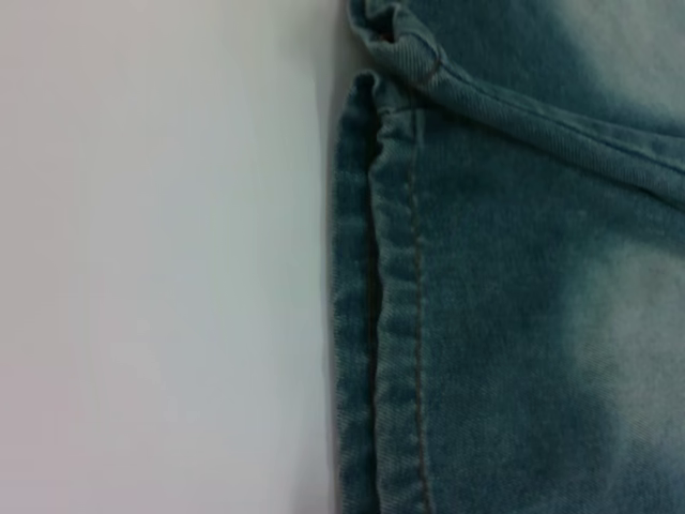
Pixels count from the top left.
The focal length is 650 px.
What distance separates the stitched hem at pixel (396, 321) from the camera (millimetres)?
202mm or so.
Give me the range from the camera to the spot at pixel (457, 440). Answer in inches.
The camera is 8.0in from the spot at pixel (457, 440).
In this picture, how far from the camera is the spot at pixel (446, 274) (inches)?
The depth is 8.4in.
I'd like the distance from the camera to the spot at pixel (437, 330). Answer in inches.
That's 8.2in.
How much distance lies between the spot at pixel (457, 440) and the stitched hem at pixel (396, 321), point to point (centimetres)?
Around 4.2cm, point to point.
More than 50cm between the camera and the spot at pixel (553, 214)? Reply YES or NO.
NO
